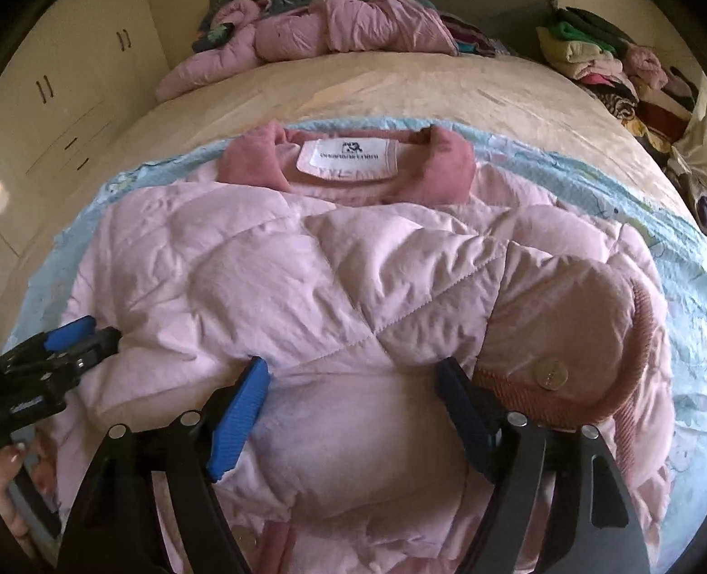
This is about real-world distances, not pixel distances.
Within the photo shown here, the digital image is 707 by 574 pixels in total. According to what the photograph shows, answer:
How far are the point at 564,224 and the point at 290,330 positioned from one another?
169mm

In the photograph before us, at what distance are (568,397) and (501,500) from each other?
57 mm

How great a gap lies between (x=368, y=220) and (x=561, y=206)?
19.0 centimetres

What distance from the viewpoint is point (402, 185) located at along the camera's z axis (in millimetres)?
202

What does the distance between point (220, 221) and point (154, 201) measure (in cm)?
9.1

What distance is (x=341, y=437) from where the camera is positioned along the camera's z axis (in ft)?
0.295

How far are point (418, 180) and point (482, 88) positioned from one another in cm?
51.8

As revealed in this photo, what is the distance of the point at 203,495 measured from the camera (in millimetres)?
42

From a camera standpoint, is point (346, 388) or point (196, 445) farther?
point (346, 388)

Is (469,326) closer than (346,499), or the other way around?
(346,499)

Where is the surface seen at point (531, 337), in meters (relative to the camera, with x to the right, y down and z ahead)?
(0.068, 0.019, 0.090)

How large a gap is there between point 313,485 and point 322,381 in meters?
0.041

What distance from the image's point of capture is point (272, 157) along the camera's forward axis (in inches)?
8.73

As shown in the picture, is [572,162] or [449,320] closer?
[449,320]

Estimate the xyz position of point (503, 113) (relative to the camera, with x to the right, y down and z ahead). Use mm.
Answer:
(265, -309, 371)

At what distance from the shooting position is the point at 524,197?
0.630 ft

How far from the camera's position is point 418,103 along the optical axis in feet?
1.253

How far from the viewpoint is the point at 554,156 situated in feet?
0.883

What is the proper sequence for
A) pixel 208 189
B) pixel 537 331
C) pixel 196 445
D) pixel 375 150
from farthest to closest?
pixel 375 150
pixel 208 189
pixel 537 331
pixel 196 445

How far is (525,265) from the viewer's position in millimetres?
101

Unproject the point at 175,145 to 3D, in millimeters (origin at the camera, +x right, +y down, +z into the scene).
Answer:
(-377, -303, 446)

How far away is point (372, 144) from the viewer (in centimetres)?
24.5

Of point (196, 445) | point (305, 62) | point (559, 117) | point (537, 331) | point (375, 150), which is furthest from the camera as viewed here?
point (305, 62)
